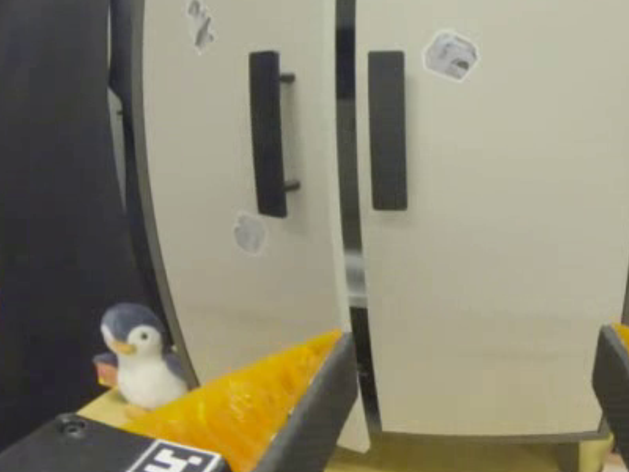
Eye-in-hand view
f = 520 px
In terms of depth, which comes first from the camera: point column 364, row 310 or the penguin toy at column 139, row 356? point column 364, row 310
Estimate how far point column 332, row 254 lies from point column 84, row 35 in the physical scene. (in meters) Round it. 1.02 meters
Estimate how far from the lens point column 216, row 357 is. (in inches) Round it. 22 inches
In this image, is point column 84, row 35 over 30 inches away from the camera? yes
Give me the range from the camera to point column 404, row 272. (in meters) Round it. 0.45 meters
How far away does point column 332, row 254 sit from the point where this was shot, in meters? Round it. 0.43 meters
